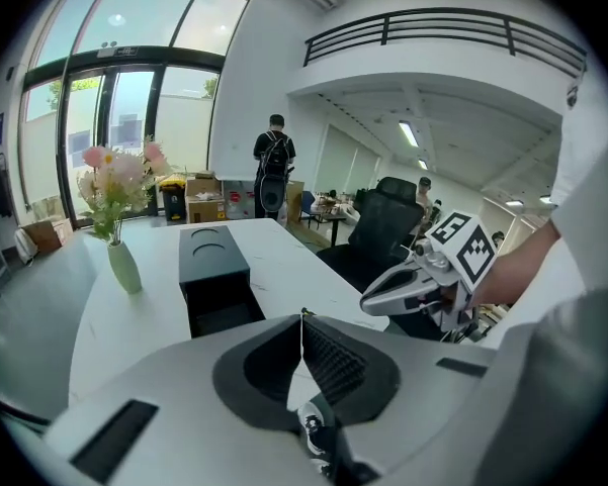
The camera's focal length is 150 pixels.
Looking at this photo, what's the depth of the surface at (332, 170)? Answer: About 387.8 cm from the camera.
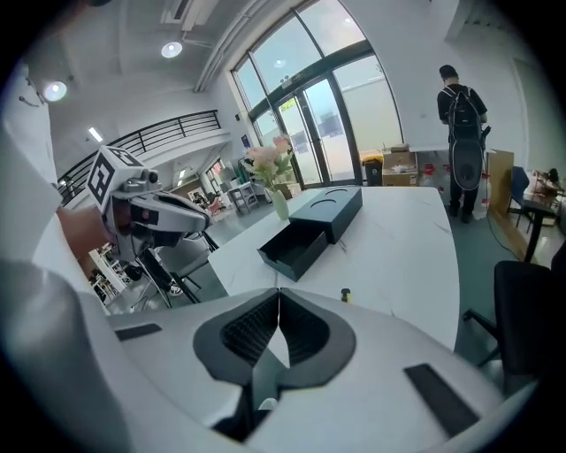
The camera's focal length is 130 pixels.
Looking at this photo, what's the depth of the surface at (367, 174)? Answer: About 214.6 cm from the camera.
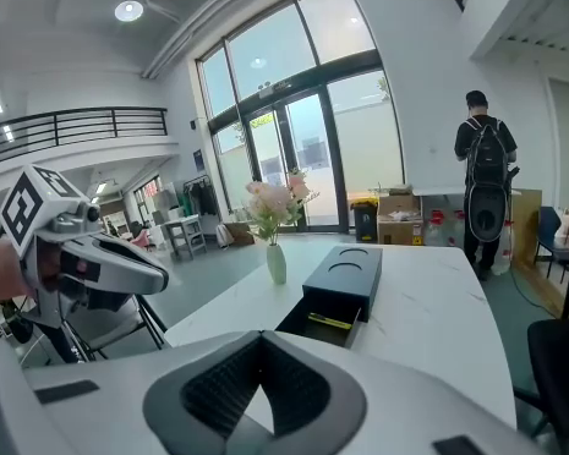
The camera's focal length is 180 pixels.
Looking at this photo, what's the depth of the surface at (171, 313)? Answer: About 163.1 cm from the camera.
